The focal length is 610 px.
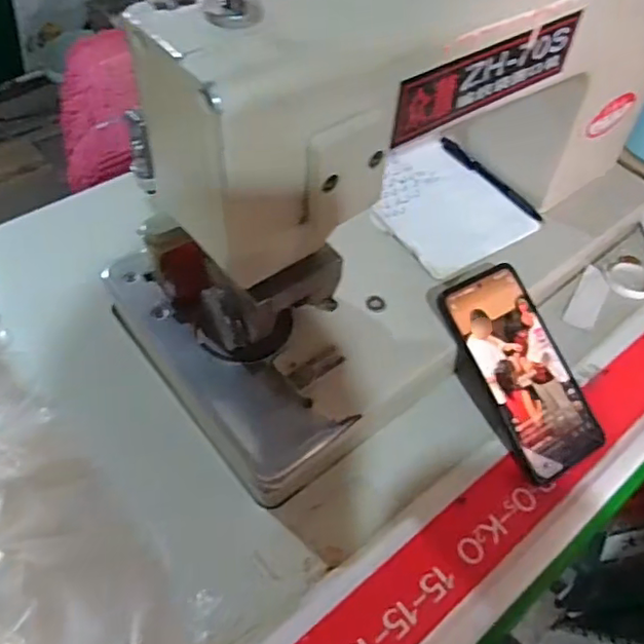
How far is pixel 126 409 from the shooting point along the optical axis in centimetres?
48.4

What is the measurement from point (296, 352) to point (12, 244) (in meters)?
0.304

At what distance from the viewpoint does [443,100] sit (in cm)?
35.6

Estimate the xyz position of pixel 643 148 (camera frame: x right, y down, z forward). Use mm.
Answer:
(374, -202, 690)

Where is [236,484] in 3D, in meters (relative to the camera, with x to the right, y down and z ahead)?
(-0.063, 0.121, 0.462)

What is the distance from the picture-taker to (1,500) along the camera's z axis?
414 millimetres

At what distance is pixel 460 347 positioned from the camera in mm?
480

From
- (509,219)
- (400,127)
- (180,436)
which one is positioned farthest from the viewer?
(509,219)

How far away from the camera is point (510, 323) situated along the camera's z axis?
488mm

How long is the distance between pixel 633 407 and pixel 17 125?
1.923 metres

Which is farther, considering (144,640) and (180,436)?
(180,436)

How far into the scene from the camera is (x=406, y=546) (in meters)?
0.437

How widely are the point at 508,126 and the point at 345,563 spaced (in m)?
0.395

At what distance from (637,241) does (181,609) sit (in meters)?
0.559

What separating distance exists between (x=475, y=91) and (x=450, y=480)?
28.1 centimetres

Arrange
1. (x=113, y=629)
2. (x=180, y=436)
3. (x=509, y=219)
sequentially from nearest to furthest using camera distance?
(x=113, y=629) → (x=180, y=436) → (x=509, y=219)

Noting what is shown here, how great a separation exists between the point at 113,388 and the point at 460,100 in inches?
13.36

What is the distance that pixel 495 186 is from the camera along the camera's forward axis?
1.924ft

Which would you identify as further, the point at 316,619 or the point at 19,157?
the point at 19,157

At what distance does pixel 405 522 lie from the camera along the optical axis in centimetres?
44.9

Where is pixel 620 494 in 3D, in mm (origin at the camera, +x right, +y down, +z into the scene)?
(234, 135, 475)

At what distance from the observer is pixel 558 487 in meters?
0.467

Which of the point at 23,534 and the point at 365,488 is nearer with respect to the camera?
the point at 23,534
